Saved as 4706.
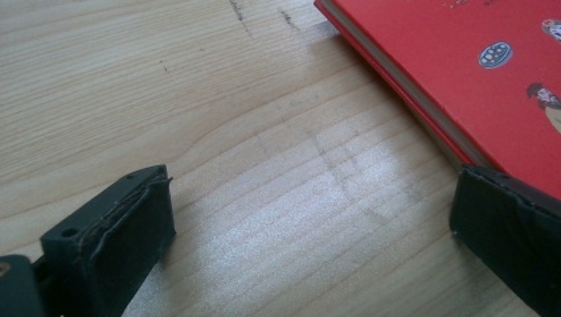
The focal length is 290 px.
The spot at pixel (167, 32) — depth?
Approx. 139mm.

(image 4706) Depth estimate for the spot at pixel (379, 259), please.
Approx. 92mm.

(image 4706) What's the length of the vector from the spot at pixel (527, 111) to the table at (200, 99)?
Approx. 116mm.

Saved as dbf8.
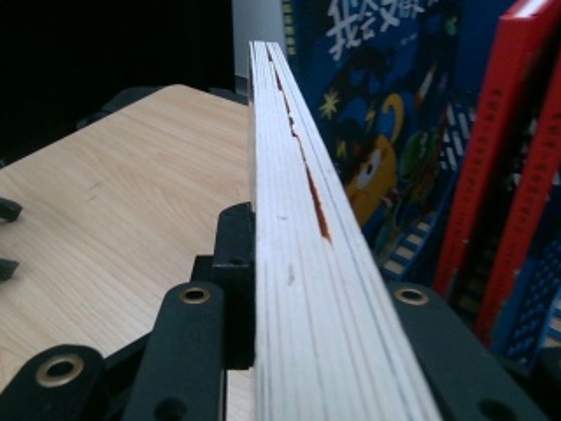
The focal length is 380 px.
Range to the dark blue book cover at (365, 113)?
Approx. 256mm.

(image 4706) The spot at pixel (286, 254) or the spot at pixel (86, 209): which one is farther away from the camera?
The spot at pixel (286, 254).

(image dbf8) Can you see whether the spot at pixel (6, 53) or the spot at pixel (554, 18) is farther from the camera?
The spot at pixel (6, 53).

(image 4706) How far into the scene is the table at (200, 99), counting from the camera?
Approx. 120mm.

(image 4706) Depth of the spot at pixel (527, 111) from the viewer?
Approx. 89mm.

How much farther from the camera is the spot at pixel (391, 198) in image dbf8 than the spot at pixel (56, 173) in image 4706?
232mm.

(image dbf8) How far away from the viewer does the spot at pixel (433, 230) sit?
Approx. 295mm.

